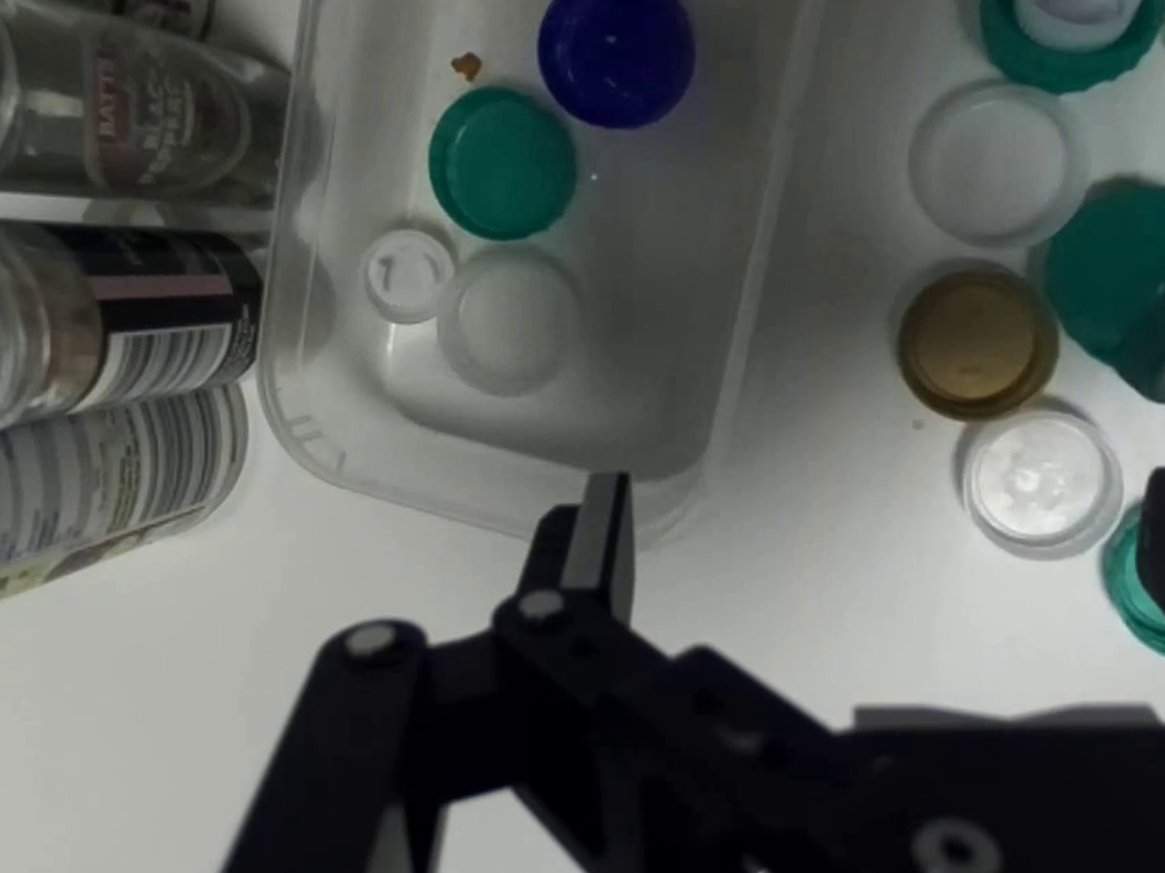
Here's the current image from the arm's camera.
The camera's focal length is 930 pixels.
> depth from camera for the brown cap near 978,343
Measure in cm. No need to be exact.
Looks like 24 cm.
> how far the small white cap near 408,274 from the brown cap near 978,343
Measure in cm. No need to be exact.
Somewhere around 16 cm.
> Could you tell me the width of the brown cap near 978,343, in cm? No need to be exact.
Close to 4 cm.
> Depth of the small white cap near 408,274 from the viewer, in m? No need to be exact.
I'd say 0.26 m.
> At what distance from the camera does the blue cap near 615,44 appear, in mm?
Roughly 244 mm from the viewpoint.
